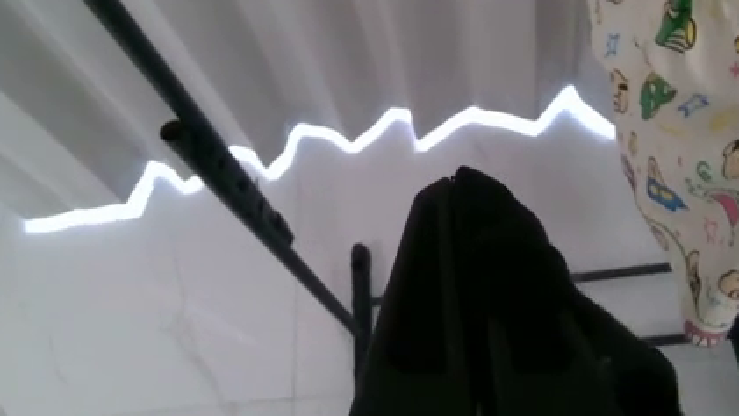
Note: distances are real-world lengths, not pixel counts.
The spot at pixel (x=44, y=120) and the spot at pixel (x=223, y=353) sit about 0.61 m from each other.
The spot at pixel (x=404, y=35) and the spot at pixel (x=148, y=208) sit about 0.68 m from each other.
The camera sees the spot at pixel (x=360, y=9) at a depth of 1.09 m.
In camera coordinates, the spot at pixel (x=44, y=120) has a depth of 1.23 m.
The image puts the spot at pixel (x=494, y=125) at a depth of 1.26 m.
